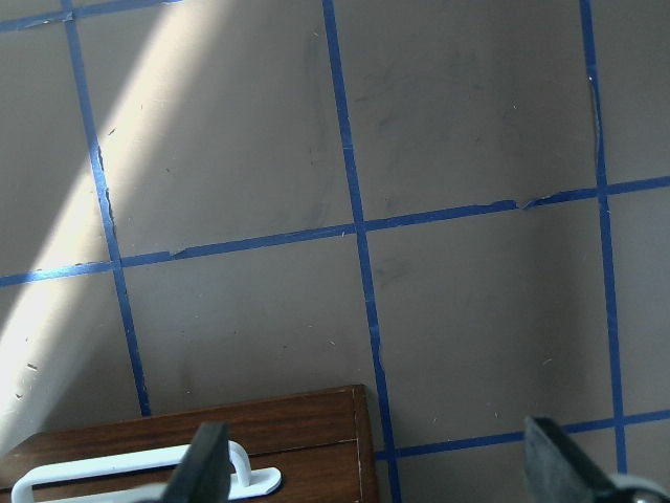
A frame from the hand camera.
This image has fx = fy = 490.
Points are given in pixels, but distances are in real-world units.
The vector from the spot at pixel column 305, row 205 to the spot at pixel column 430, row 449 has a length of 11.0 inches.
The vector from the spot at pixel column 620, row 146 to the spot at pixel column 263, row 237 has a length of 13.8 inches.
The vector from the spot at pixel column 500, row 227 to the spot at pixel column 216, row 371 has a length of 12.4 inches.
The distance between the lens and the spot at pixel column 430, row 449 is 19.7 inches.
